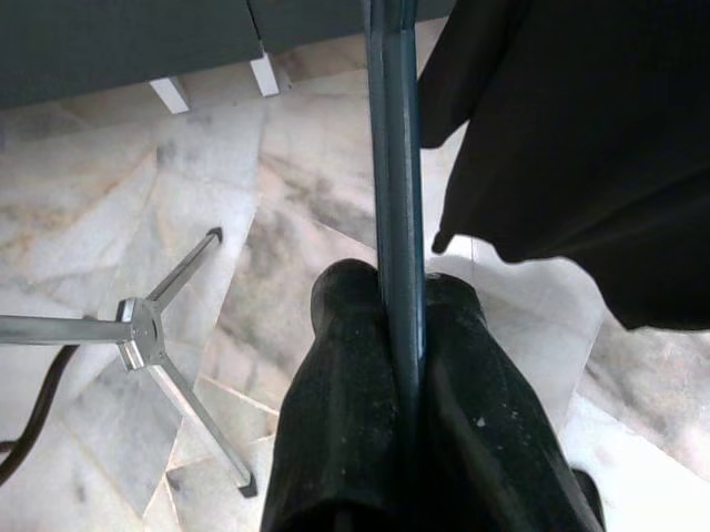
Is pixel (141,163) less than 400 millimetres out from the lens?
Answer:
No
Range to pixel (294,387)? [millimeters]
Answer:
It's about 65 millimetres away.
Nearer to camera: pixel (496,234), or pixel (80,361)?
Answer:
Looks like pixel (496,234).
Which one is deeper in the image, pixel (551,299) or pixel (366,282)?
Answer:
Pixel (551,299) is further away.
